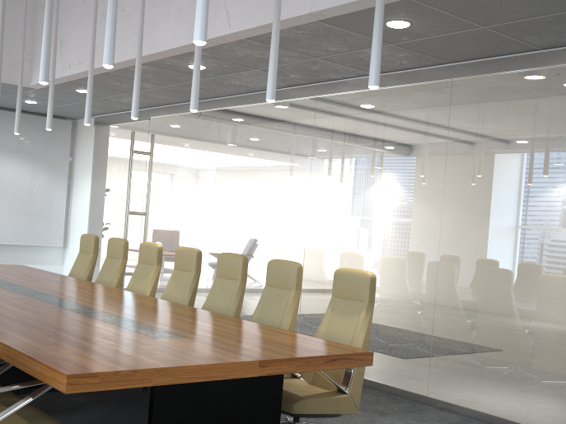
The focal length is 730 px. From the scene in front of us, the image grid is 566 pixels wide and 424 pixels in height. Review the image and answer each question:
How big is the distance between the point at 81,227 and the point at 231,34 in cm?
795

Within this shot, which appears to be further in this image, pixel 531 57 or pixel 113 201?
pixel 113 201

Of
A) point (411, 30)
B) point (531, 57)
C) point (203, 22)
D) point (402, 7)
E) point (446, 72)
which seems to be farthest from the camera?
point (446, 72)

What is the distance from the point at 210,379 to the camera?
13.8 ft

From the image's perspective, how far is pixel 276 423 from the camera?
15.8 feet

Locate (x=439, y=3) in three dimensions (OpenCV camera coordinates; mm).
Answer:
(1188, -1586, 5692)

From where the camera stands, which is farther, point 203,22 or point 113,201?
point 113,201

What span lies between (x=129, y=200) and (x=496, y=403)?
23.6 ft

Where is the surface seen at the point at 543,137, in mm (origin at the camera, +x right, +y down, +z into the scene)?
(2367, -681, 6840)

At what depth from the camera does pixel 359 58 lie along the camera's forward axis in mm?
7662

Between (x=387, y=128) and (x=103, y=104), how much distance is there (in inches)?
223

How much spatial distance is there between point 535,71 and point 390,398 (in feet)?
11.6

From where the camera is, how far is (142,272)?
28.0 feet

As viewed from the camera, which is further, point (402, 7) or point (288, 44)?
point (288, 44)

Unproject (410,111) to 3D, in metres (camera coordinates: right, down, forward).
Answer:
(1.37, -1.08, 8.01)

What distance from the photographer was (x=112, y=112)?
12.9 m

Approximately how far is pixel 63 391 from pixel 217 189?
277 inches

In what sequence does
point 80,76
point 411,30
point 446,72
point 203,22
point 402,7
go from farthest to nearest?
point 80,76 > point 446,72 > point 411,30 > point 402,7 > point 203,22

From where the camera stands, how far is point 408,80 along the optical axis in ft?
26.3

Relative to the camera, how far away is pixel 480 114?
7352 millimetres

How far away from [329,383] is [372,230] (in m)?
2.90

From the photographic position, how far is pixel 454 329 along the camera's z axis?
291 inches

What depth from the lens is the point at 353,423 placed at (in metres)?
6.56
